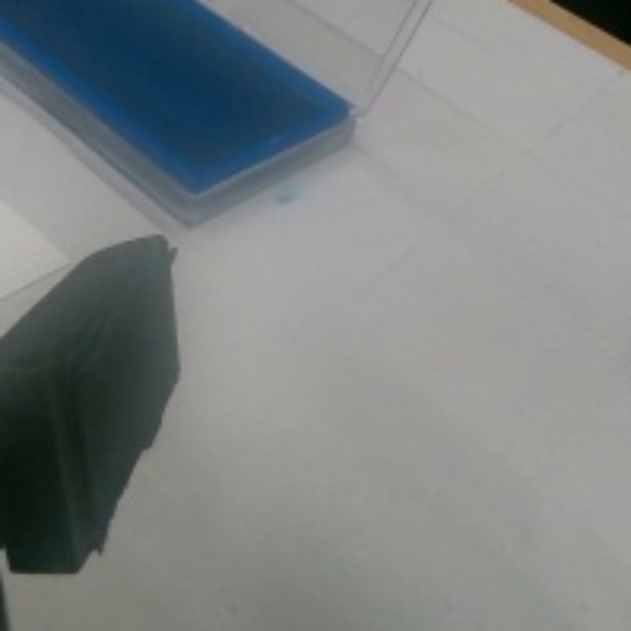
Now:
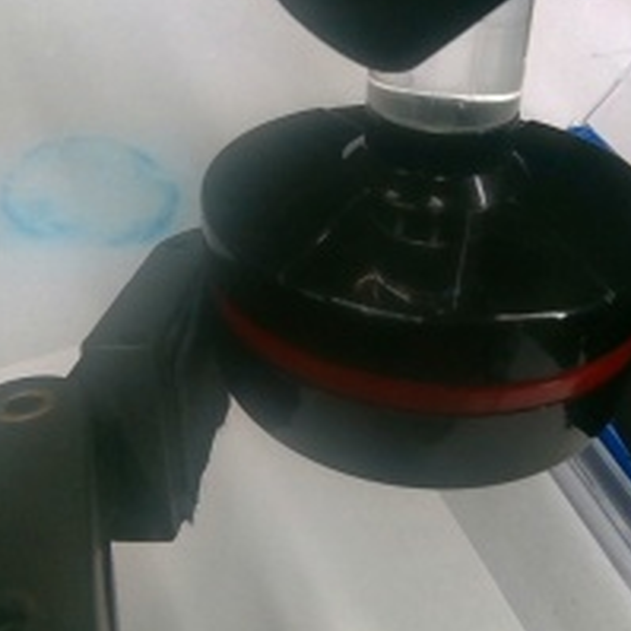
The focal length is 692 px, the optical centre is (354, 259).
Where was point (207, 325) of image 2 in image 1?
out of view
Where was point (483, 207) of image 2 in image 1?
moved
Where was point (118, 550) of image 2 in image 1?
out of view
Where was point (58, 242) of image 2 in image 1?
out of view
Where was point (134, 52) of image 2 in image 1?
out of view
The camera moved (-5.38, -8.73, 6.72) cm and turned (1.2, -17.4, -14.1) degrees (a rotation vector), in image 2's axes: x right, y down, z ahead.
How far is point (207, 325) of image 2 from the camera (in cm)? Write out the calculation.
Same point in image 1: out of view, so can't triangulate
Estimated depth ~ 8.4 cm
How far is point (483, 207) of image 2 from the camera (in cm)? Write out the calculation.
Same point in image 1: it moved, so can't triangulate
Estimated depth ~ 8.1 cm
